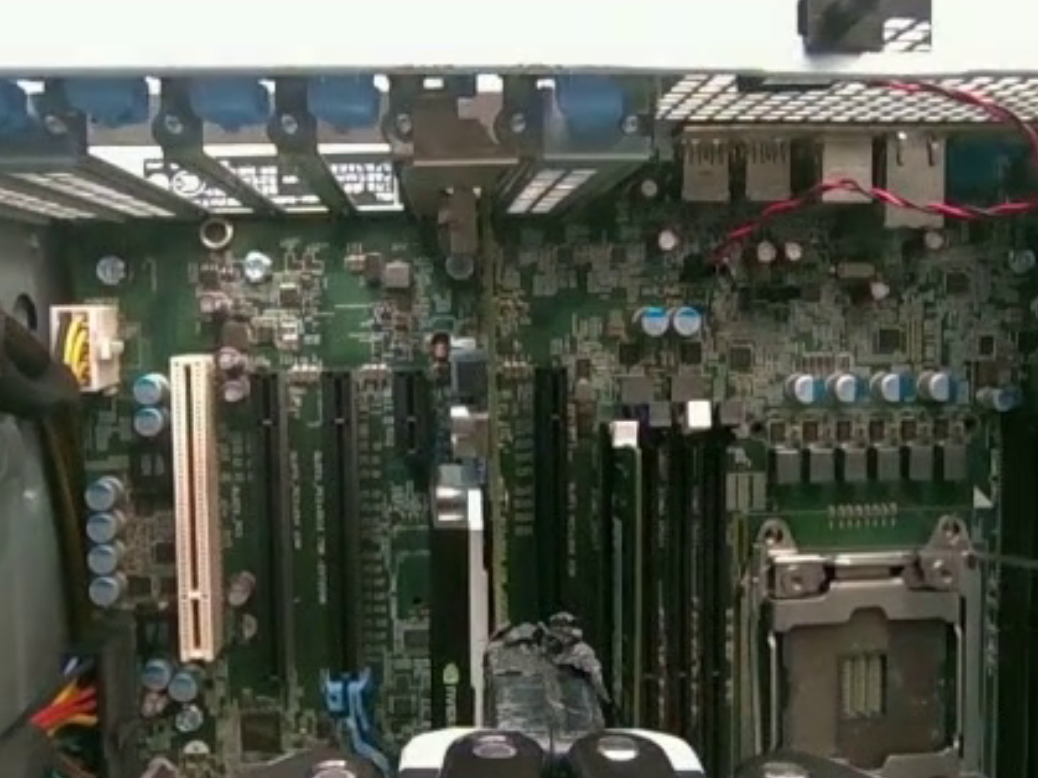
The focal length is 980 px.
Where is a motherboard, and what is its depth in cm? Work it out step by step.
Pixel: (672, 424)
Edges: (86, 477), (1000, 469)
Apparent size = sqrt((1000 - 86)**2 + (477 - 469)**2) = 914 px
Physical size ~ 27.4 cm
Distance = focal length * physical size / apparent size = 980 * 27.4 / 914 = 29.4 cm
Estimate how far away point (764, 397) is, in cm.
29.2
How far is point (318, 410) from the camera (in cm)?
28.5
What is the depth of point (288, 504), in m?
0.284
